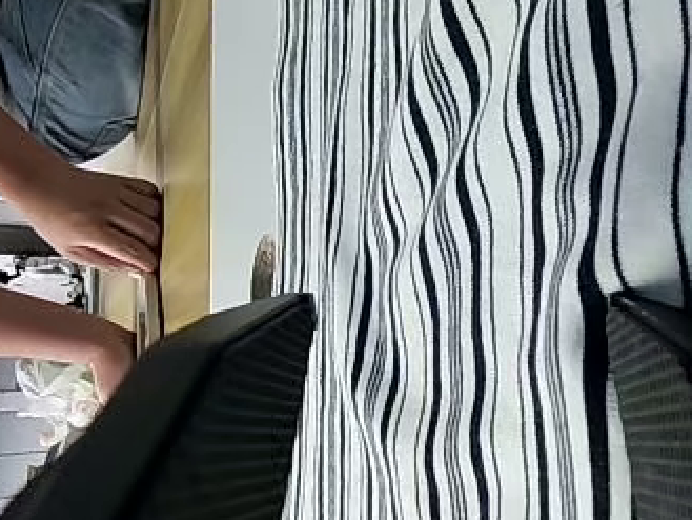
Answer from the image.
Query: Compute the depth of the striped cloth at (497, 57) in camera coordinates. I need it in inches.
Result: Close to 5.1 in.
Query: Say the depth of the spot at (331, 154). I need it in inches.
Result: 8.7 in, roughly.
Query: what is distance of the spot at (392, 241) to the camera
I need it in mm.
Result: 172 mm from the camera.
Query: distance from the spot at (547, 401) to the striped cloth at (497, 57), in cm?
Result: Around 7.1 cm, point to point.
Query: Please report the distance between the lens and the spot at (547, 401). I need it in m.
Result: That's 0.111 m.
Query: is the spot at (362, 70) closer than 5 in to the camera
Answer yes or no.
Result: No
